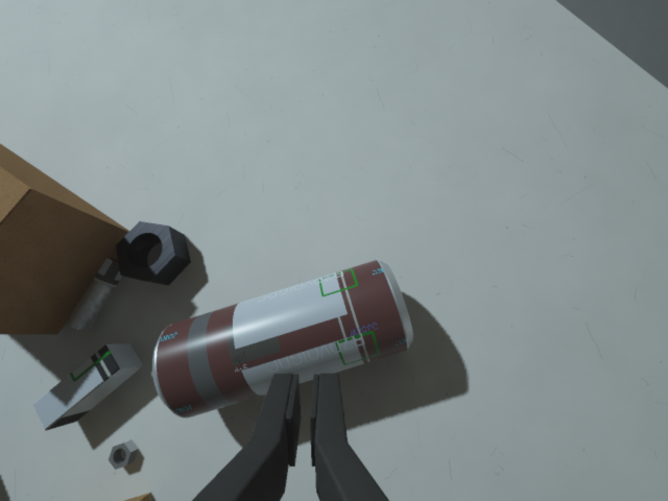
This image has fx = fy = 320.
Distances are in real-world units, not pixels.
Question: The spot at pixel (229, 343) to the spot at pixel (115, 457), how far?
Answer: 12.1 cm.

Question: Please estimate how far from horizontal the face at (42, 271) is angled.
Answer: 90 degrees.

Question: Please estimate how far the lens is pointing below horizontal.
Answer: 74 degrees.

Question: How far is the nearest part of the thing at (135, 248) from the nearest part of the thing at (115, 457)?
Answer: 9.9 cm.

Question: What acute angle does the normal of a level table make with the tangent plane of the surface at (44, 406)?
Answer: 90 degrees.

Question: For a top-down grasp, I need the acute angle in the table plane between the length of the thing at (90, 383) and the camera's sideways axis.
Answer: 40 degrees.

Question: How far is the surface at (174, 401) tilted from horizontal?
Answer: 36 degrees.

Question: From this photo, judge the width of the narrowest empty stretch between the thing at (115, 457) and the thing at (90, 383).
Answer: 3.0 cm.

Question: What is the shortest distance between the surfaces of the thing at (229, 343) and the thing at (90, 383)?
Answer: 3.8 cm.

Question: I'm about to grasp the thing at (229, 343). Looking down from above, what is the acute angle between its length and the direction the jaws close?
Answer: 16 degrees.

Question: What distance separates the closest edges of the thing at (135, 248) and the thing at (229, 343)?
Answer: 3.8 cm.

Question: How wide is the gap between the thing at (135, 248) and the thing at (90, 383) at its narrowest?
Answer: 4.3 cm.

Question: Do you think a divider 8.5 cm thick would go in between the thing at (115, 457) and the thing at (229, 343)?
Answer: Nope.

